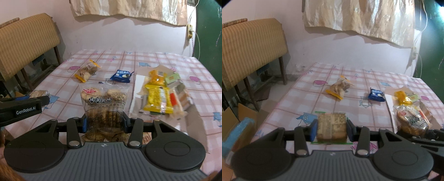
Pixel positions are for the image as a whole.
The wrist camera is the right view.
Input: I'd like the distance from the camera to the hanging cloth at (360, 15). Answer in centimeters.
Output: Depth: 77.3 cm.
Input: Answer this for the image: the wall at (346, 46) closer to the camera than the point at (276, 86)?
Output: Yes.
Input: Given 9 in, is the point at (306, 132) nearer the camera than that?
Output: Yes.
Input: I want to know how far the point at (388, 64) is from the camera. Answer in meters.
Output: Around 1.048 m.
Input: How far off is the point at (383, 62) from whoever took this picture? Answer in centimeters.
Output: I'd estimate 104.5 cm.
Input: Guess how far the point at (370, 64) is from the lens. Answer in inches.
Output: About 42.7 in.
